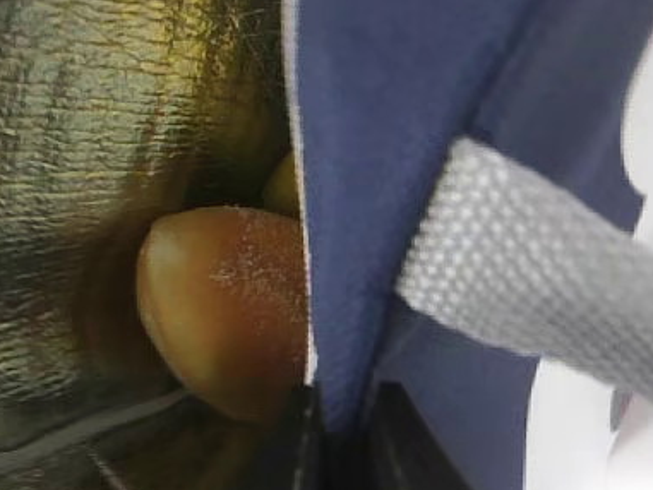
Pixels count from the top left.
(1) Tell me the distance from the viewpoint to pixel (374, 391). Report lengths in m.
Solution: 0.110 m
(2) Find the distance between pixel (347, 276) and the camera. Report lengths in m.
Solution: 0.104 m
(3) Give the depth of pixel (417, 480) relative to the camera. Report lengths in m.
Solution: 0.089 m
(4) Distance, pixel (347, 276) to pixel (324, 331), in m?
Solution: 0.007 m
(5) Report the depth value at pixel (324, 331). Report lengths in m.
Solution: 0.104 m
